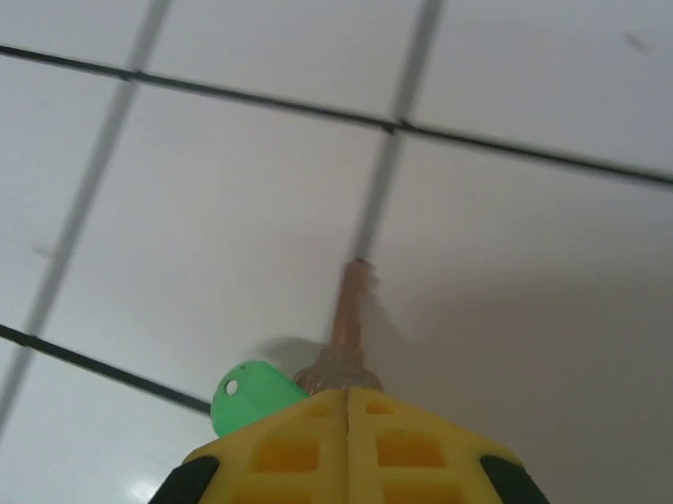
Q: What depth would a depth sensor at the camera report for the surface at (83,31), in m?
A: 0.163 m or so.
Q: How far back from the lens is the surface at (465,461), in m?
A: About 0.061 m.
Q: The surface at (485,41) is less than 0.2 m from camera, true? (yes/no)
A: yes
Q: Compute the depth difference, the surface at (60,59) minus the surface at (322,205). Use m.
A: 0.029 m farther.
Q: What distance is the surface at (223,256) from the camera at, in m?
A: The depth is 0.135 m.
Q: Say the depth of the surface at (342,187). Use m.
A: 0.133 m, roughly.
